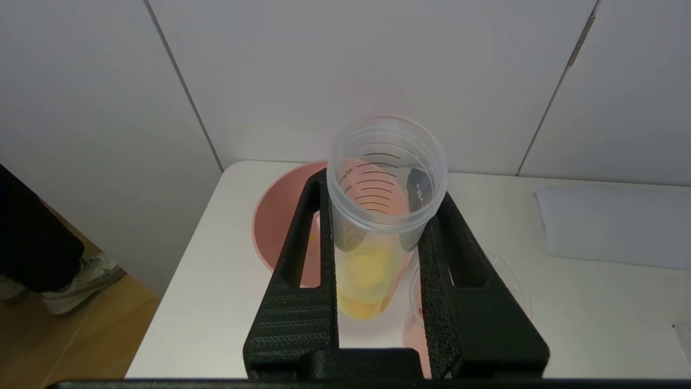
the surface at (529, 169) to the surface at (153, 208) dist (millimeters): 600
the surface at (130, 297) distance to camera (millimeters): 1161
farther item, the surface at (153, 208) vs the surface at (632, 18): surface at (153, 208)
nearest pick (the surface at (529, 169), the surface at (401, 82)): surface at (401, 82)
the surface at (146, 92) camera distance (millimeters): 407
camera-to-surface at (137, 116) distance (millimeters): 440
